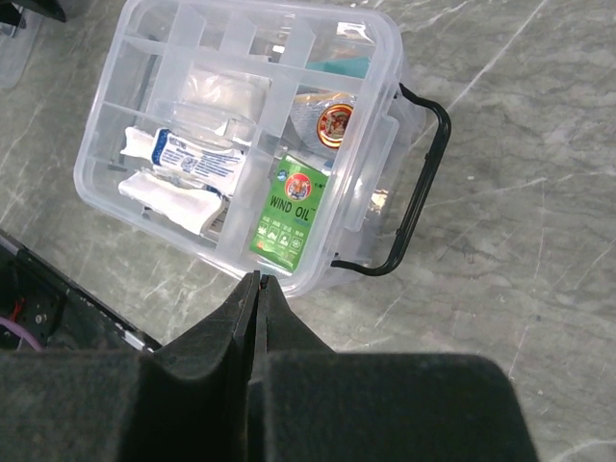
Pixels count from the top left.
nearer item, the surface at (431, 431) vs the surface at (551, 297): The surface at (431, 431)
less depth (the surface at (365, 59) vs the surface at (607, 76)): The surface at (365, 59)
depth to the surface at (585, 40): 29 cm
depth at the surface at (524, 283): 30 cm
